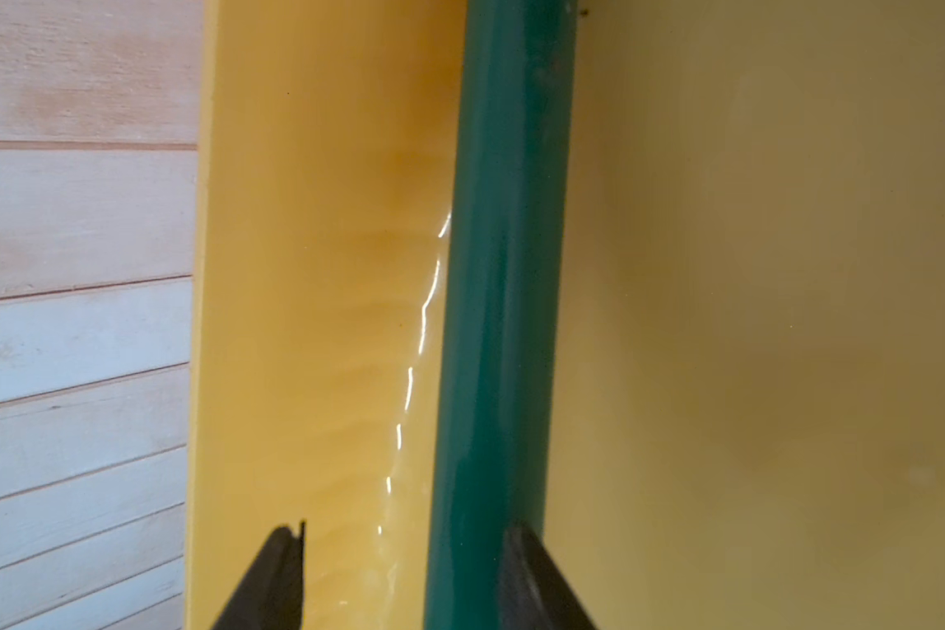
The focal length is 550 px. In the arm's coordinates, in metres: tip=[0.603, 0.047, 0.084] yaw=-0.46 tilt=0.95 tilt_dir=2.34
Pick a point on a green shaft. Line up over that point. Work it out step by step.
Green shaft: pixel (498, 341)
Spot straight below the gripper: (436, 541)
Error right in the image ≈ 0.003 m
Error up in the image ≈ 0.034 m
Image right, in the arm's axes = (cos(yaw), sin(yaw)) = (cos(-0.46), sin(-0.46)) = (0.896, -0.444)
Image up, in the arm's axes = (-sin(yaw), cos(yaw)) = (0.444, 0.896)
Move = error right × image right + error up × image up = 0.003 × (0.896, -0.444) + 0.034 × (0.444, 0.896) = (0.018, 0.029) m
Target = tip + move = (0.603, 0.047) + (0.018, 0.029) = (0.621, 0.076) m
Length of the move = √(0.018² + 0.029²) = 0.034 m
Lined up already (within 0.02 m)? 0.034 ≥ 0.02, so no
